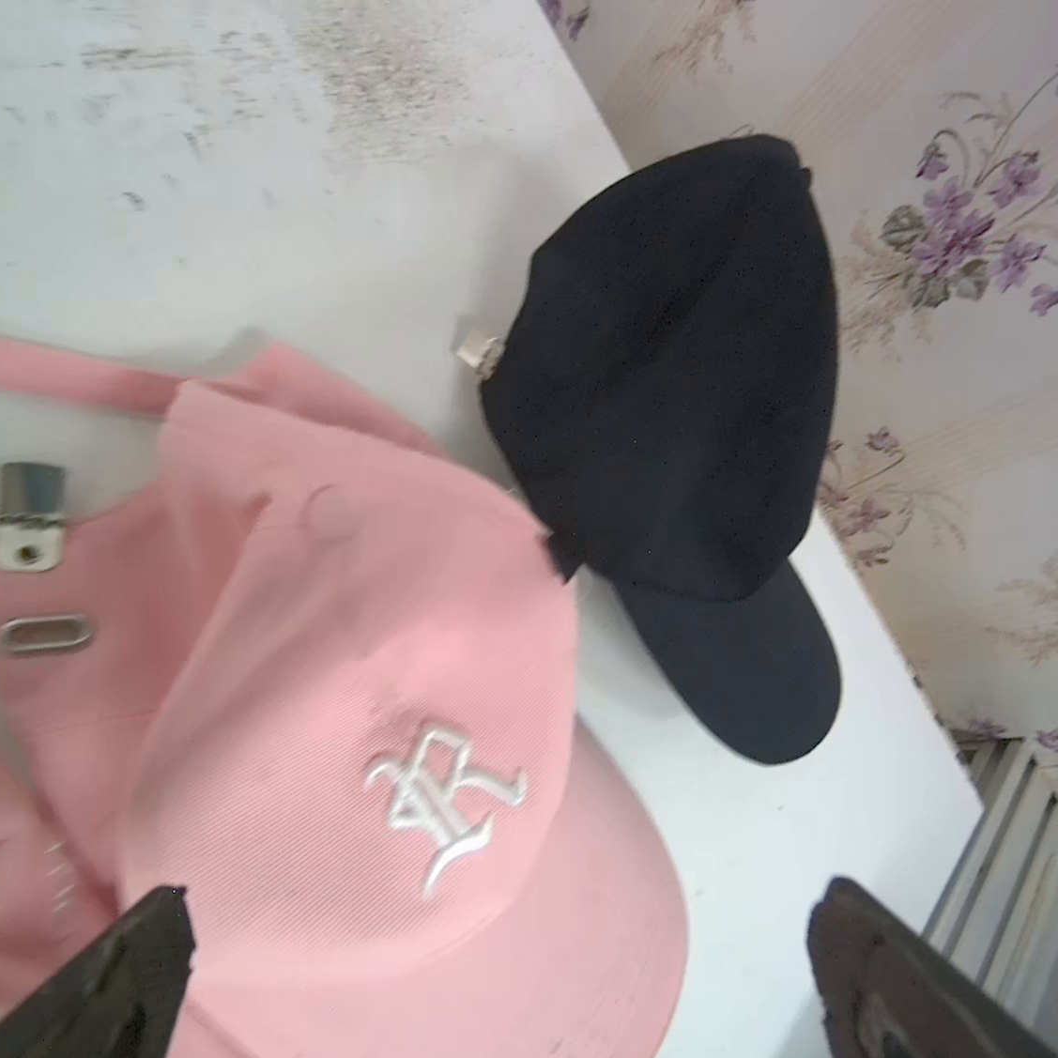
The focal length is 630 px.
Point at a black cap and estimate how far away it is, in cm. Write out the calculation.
Position in the image: (658, 396)
Opposite edges: (504, 451), (824, 448)
Apparent span = √((824 - 504)² + (451 - 448)²) = 320 px
Real span ≈ 13.4 cm
Distance from the camera = focal length · real span / apparent span = 630 · 13.4 / 320 = 26.4 cm
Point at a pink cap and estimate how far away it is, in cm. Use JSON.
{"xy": [307, 741], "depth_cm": 18.9}
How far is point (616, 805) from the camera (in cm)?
26.1
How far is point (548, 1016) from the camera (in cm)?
21.6
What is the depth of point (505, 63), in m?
0.384
